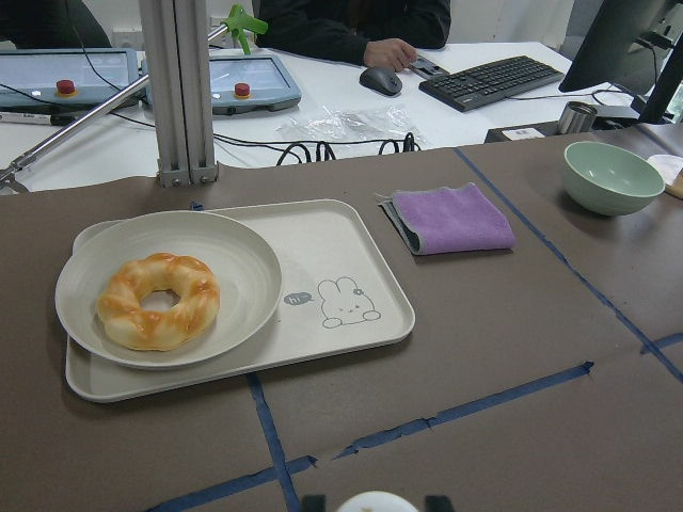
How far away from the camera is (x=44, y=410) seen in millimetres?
378

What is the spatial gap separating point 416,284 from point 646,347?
0.24 metres

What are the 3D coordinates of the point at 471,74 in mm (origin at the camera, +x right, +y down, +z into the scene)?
(326, -467, 1253)

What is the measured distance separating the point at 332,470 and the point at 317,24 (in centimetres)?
113.2

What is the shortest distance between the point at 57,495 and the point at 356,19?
136.9 centimetres

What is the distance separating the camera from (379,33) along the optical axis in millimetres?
1389

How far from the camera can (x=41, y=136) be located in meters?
0.84

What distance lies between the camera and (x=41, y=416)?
374mm

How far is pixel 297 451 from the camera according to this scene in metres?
0.38

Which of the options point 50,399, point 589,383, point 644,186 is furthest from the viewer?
point 644,186

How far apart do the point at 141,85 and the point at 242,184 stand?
0.43 m

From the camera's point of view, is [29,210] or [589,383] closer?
[589,383]

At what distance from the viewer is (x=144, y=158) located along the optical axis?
2.731ft

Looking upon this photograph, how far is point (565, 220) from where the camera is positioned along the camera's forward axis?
0.66m

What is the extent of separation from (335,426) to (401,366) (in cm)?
8.7

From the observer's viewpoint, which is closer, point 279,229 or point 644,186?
point 279,229

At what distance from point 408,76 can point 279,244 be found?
33.15 inches

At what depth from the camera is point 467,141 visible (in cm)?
101.5

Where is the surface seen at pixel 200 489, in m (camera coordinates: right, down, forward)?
(-0.100, 0.163, 0.350)

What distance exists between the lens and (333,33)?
1.22 m

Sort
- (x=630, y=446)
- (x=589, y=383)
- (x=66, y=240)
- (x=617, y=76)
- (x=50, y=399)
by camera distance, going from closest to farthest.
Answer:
(x=50, y=399) < (x=630, y=446) < (x=589, y=383) < (x=66, y=240) < (x=617, y=76)

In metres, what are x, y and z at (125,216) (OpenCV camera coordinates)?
(-0.243, -0.048, 0.558)
